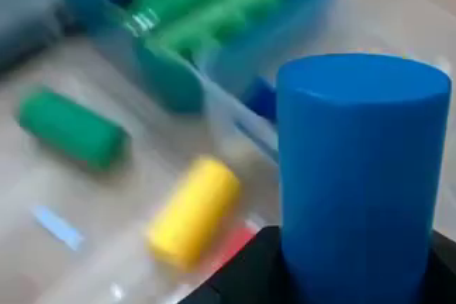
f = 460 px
Find the true width of the green cylinder seen at (72, 128).
A. 3.4 cm
B. 25.9 cm
C. 13.2 cm
D. 6.7 cm
-> A. 3.4 cm
How far is the blue cylinder block seen at (363, 196) from me, looking through this camera?
A. 3.1 cm
B. 7.4 cm
C. 4.8 cm
-> B. 7.4 cm
What's the range from the camera to the green cylinder seen at (72, 128)?
A. 27.5 cm
B. 16.6 cm
-> A. 27.5 cm
